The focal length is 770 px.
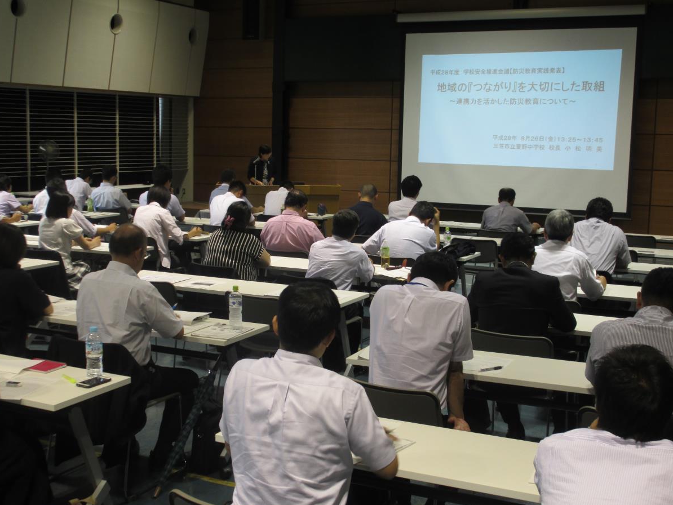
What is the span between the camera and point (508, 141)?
36.8ft

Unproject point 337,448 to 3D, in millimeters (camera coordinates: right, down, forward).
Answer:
(4, 547, 2152)

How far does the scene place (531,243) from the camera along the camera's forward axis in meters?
4.48

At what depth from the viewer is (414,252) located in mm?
6488

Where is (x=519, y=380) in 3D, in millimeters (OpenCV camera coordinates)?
(804, 560, 3393)

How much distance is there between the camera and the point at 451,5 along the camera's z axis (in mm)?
11727

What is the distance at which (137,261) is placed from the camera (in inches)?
151

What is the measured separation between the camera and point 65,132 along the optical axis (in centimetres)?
1172

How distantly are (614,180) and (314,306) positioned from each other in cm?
924

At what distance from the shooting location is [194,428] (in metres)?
3.96

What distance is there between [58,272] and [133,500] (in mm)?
2767

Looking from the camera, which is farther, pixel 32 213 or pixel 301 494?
pixel 32 213

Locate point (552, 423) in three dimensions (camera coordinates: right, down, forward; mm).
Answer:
(1333, 1058, 4786)

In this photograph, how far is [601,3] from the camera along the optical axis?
10857 millimetres

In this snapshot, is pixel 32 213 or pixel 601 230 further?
pixel 32 213

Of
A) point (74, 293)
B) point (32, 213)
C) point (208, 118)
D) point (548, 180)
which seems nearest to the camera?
point (74, 293)

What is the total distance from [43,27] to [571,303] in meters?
8.54

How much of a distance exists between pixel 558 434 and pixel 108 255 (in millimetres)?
5751

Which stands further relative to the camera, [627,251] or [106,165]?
[106,165]

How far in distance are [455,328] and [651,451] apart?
1.53m

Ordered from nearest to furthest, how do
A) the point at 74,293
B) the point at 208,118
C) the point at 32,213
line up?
the point at 74,293, the point at 32,213, the point at 208,118

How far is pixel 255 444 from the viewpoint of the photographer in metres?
2.16

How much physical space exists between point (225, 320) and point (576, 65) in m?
8.00
